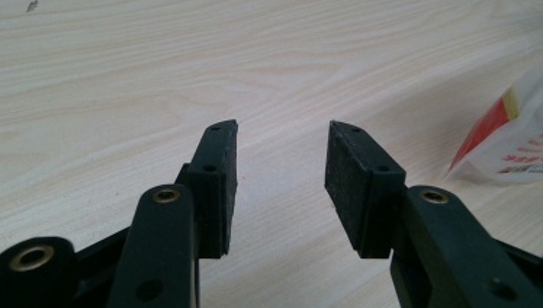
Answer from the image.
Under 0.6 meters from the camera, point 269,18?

yes

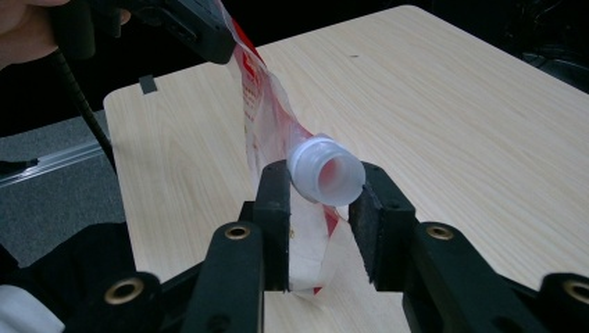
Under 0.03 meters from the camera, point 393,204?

no

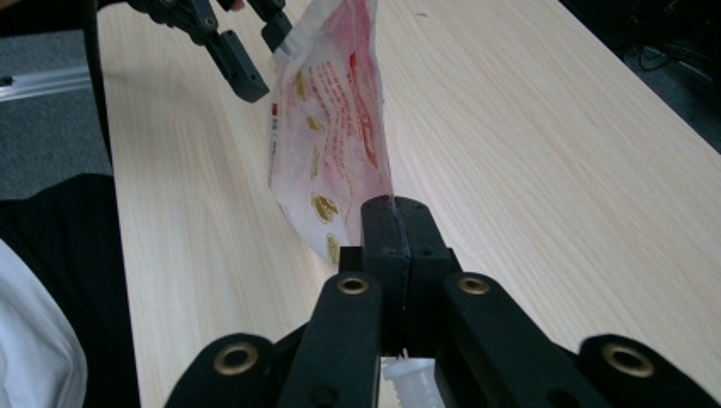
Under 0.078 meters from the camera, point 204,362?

yes

